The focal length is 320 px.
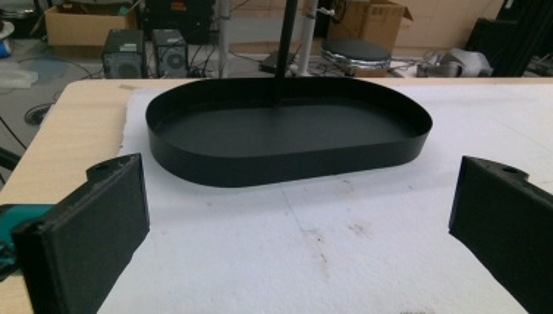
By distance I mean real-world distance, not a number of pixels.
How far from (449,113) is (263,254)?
358 millimetres

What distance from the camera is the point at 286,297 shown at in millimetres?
191

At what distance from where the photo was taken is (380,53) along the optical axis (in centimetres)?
137.3

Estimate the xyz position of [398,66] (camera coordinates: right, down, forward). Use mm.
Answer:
(929, -692, 2444)

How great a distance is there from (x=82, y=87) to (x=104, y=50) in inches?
44.48

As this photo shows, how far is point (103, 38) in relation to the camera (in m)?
2.12

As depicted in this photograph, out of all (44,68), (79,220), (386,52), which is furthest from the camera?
(44,68)

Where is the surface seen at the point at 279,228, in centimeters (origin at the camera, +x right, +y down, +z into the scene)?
(0.2, 5.2, 23.4)

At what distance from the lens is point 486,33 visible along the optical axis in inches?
101.18

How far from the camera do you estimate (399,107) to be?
393mm

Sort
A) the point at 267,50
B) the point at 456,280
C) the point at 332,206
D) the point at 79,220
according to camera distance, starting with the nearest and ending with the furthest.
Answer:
the point at 79,220, the point at 456,280, the point at 332,206, the point at 267,50

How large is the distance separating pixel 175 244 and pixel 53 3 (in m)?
3.32

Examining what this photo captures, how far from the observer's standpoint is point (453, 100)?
486 millimetres

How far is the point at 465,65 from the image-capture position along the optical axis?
2.17m

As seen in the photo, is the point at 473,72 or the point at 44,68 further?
the point at 473,72

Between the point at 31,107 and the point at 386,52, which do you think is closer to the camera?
the point at 386,52

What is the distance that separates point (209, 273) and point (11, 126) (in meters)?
1.73

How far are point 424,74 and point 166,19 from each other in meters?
2.02

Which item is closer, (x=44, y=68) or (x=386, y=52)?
(x=386, y=52)

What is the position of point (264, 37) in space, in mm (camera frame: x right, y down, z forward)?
(-79, -789, 2080)

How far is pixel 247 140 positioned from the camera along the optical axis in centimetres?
32.6

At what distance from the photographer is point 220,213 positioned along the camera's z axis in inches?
9.42

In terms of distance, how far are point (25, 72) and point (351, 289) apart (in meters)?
2.40
